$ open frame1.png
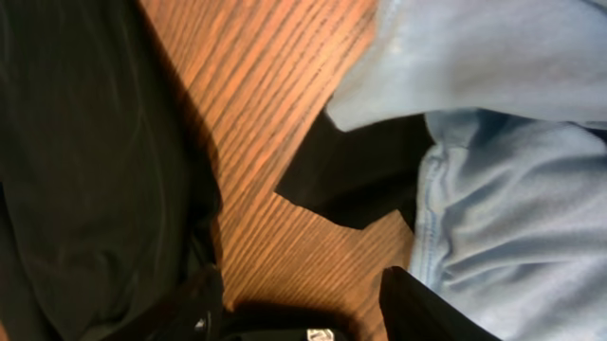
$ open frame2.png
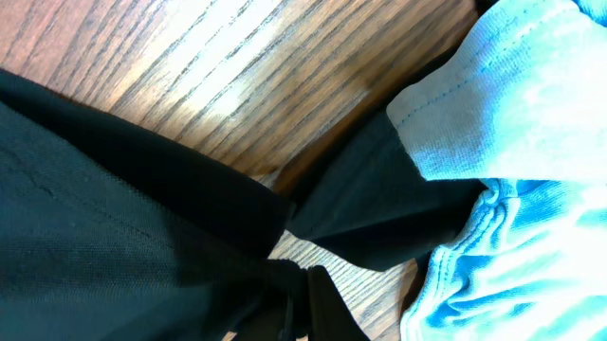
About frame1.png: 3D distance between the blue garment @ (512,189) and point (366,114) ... 0.070 m
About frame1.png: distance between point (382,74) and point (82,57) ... 0.208 m
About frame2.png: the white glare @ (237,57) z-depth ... 0.125 m
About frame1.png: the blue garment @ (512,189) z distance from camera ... 0.124 m
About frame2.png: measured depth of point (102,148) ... 0.135 m
